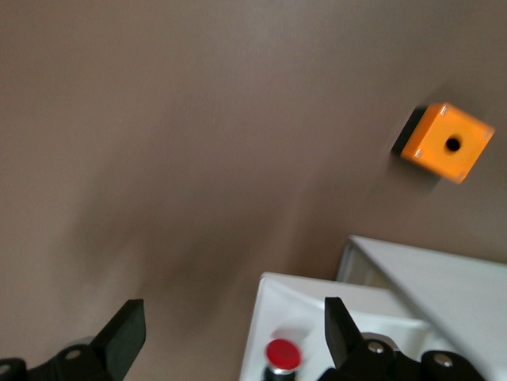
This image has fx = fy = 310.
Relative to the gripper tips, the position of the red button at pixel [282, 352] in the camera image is lower.
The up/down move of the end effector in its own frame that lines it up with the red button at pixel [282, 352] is 10.9 cm down.
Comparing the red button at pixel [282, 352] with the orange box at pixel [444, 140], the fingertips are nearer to the red button.
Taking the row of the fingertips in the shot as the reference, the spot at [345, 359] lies below it.
